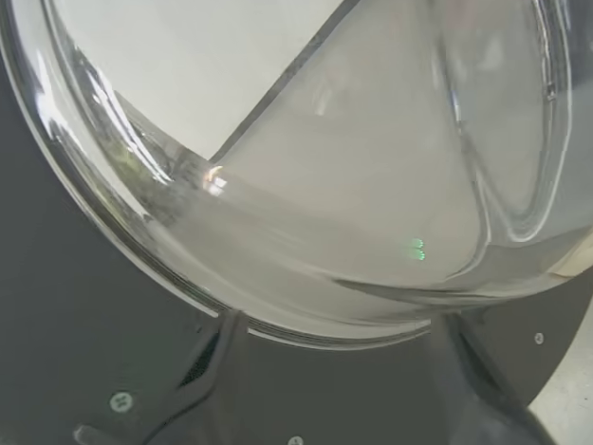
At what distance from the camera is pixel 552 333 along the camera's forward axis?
26.0 centimetres

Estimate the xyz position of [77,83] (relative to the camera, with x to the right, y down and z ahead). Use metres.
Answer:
(-0.068, -0.043, 0.151)

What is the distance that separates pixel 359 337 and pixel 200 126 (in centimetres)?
10.5

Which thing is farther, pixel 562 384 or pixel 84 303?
pixel 562 384

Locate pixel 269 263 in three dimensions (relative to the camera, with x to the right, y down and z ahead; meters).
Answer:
(-0.010, 0.015, 0.169)

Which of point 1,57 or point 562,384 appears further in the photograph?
point 562,384

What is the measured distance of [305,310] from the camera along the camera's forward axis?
0.592 feet

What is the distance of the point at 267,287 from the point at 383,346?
0.061 metres

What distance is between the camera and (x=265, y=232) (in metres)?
0.165

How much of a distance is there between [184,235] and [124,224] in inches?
0.80

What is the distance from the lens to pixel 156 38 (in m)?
0.143

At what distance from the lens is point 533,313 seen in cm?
25.3

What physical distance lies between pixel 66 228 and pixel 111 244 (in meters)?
0.014

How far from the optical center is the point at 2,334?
0.479 ft

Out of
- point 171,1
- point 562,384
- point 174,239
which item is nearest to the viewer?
point 171,1

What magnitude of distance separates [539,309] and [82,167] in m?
0.241

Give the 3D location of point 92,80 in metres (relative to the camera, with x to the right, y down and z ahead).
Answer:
(-0.063, -0.044, 0.149)

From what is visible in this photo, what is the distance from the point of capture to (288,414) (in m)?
0.179

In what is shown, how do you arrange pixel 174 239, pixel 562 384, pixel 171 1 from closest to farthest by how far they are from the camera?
pixel 171 1, pixel 174 239, pixel 562 384

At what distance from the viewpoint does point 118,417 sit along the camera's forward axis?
0.525ft

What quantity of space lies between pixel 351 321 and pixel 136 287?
8.4 cm

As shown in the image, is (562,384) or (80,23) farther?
(562,384)

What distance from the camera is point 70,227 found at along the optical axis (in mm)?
156
